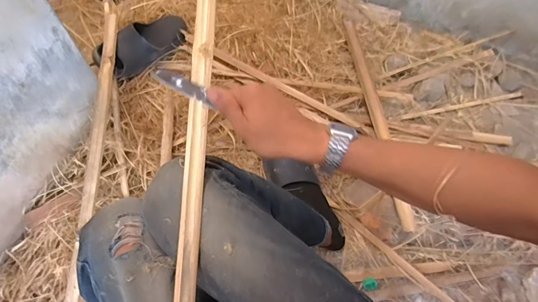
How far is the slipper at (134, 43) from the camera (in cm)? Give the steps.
Opposite edges: (98, 65), (171, 15)
Actual span parallel to the image plane ≈ 25.0 cm
Span in the image = √((171 − 98)² + (65 − 15)²) = 88 px
Focal length ≈ 340 px
Distance from the camera = focal length × actual span ÷ span in the image = 340 × 25.0 ÷ 88 = 96.6 cm
